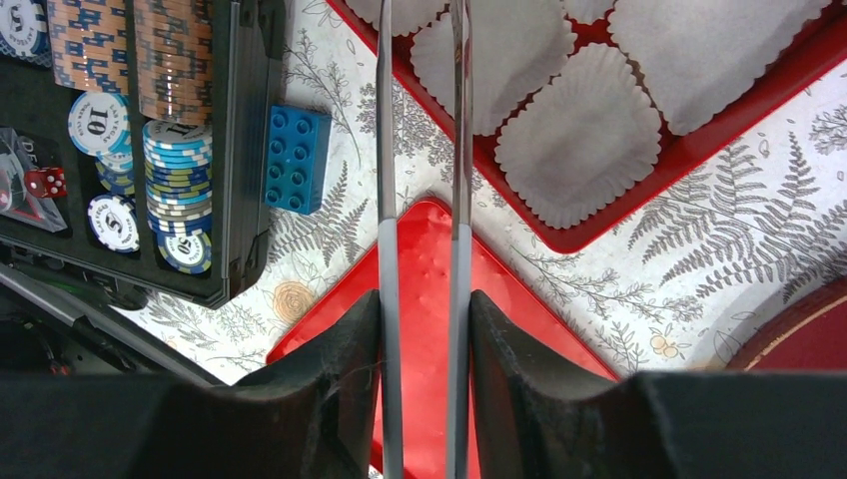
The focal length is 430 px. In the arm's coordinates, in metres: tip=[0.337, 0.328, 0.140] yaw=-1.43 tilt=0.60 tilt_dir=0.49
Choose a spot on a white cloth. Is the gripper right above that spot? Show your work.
White cloth: at (716, 264)
Where the gripper would land: (476, 210)
Error right in the picture: about 0.141 m
Error up in the picture: about -0.026 m
Picture right, in the arm's axes = (cos(yaw), sin(yaw)) = (cos(-1.43), sin(-1.43)) = (0.140, -0.990)
Picture up, in the arm's axes = (-sin(yaw), cos(yaw)) = (0.990, 0.140)
Move = error right * picture right + error up * picture up = 0.141 * (0.140, -0.990) + (-0.026) * (0.990, 0.140) = (-0.006, -0.143) m
New position = tip + move = (0.337, 0.328) + (-0.006, -0.143) = (0.331, 0.185) m
Distance to move = sqrt((-0.006)^2 + (-0.143)^2) = 0.143 m
Lined up (within 0.02 m)? 0.143 >= 0.02, so no
